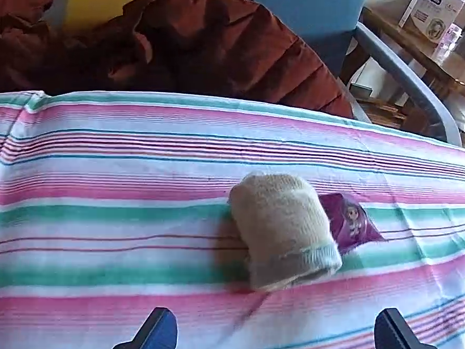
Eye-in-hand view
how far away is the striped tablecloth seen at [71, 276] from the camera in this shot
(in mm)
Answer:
~155 mm
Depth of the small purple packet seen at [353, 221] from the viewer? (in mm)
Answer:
~219 mm
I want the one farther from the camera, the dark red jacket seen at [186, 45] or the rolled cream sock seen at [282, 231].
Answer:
The dark red jacket
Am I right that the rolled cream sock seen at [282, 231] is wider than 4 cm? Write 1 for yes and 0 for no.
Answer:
1
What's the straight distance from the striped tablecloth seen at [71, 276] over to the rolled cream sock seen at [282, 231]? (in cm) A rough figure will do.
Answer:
~12 cm
